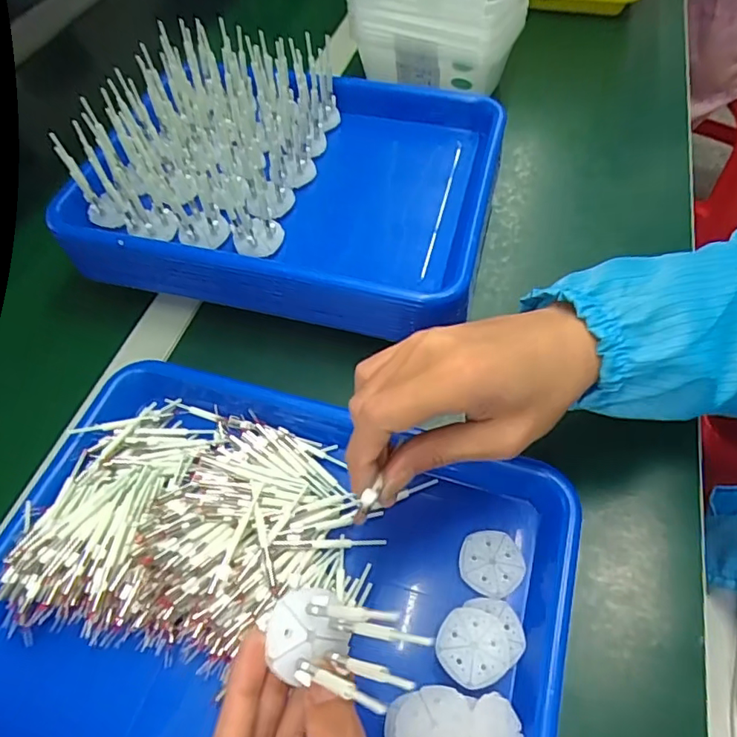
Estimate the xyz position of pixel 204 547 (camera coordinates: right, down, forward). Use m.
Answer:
(-0.094, 0.103, 0.313)

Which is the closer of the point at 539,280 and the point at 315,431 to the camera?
the point at 315,431

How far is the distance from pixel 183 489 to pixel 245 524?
4.6 cm

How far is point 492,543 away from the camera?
1.101 ft

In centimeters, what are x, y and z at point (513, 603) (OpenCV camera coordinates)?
(8.4, 13.7, 31.8)

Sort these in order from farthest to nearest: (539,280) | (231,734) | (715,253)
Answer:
1. (539,280)
2. (715,253)
3. (231,734)

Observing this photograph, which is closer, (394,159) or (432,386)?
(432,386)

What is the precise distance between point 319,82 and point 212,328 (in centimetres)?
24.8

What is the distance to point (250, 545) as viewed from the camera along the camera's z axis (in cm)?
32.3

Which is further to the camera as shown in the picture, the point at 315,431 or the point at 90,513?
the point at 315,431

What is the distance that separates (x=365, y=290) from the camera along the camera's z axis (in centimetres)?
37.7

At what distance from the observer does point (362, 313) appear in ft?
1.289

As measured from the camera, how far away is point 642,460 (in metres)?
0.390

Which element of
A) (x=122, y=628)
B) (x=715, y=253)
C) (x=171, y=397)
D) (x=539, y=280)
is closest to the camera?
(x=122, y=628)

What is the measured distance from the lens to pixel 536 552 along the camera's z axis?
333 millimetres

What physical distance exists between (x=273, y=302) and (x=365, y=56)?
1.237 ft

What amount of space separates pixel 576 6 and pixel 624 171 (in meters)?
0.323

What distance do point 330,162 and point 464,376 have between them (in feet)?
1.100

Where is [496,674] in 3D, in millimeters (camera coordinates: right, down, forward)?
(68, 162, 288)

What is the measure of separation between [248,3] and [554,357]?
4.244 feet

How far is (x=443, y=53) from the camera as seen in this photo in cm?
56.0

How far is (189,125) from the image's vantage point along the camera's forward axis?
1.570 feet

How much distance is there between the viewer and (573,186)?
0.529m
